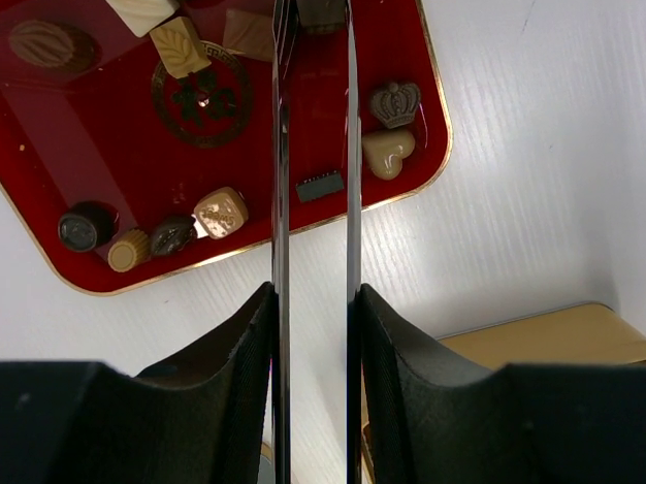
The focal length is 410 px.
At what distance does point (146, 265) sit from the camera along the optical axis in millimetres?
243

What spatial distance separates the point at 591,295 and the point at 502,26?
17.4 centimetres

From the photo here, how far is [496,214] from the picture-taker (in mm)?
240

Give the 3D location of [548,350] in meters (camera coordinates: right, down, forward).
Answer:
(0.130, 0.063, 0.231)

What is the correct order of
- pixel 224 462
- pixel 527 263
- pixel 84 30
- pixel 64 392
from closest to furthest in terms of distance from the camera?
pixel 64 392 < pixel 224 462 < pixel 84 30 < pixel 527 263

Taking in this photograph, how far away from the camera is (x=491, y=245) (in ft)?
0.81

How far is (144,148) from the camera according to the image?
231mm

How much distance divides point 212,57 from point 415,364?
0.20m

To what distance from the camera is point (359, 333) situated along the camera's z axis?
4.85 inches

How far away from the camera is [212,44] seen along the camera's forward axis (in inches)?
8.28

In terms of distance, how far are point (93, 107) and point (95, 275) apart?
98 mm

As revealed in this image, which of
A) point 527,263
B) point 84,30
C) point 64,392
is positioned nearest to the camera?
point 64,392

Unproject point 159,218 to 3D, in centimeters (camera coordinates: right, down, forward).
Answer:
(-9.9, -1.4, 24.5)

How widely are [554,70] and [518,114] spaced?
0.089 feet

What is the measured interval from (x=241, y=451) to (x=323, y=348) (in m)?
0.20

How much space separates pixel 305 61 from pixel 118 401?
206 mm

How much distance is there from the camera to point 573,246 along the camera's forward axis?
9.67 inches

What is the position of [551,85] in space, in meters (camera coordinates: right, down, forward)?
(0.122, -0.084, 0.215)

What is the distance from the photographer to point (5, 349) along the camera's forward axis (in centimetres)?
28.1

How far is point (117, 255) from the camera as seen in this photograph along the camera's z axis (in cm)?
23.4

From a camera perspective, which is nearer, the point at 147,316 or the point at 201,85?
the point at 201,85

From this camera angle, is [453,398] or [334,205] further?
[334,205]

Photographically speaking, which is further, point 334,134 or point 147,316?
point 147,316
